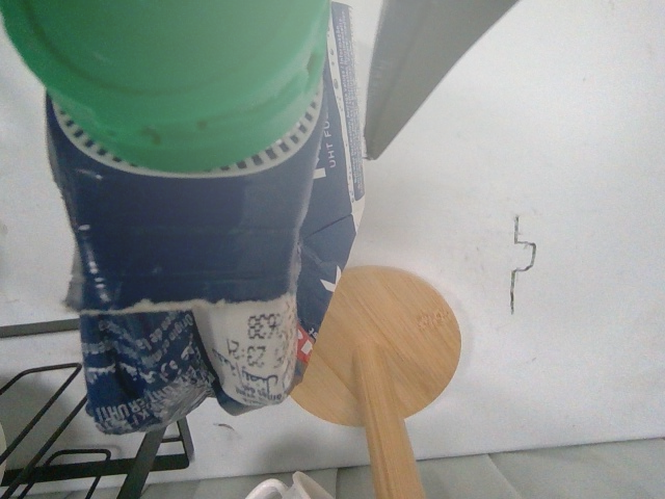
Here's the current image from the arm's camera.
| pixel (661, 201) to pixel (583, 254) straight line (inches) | 2.2 |
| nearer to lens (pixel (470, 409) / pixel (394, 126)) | pixel (394, 126) |
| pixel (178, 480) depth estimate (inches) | 12.9 |
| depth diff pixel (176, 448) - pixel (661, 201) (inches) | 1.7 |
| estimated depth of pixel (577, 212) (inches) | 10.4 |
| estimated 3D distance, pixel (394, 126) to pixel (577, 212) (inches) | 9.1 |
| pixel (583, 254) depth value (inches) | 10.9 |
